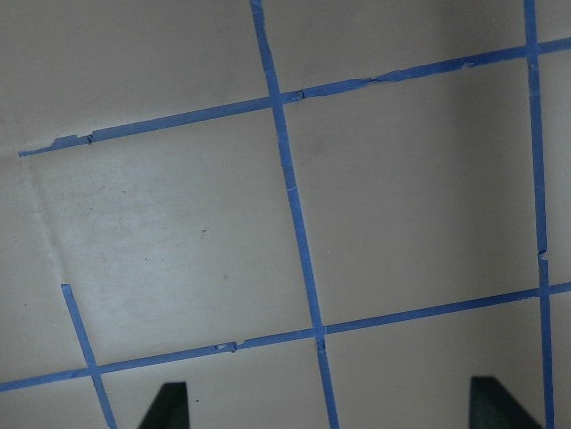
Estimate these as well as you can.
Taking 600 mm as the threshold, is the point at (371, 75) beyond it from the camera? no
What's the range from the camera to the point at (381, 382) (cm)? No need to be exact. about 50 cm
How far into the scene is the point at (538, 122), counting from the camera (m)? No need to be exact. about 0.43 m
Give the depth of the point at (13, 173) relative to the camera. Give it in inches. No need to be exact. about 18 in
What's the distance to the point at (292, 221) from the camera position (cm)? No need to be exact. about 46 cm
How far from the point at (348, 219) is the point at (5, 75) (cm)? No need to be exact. about 35 cm
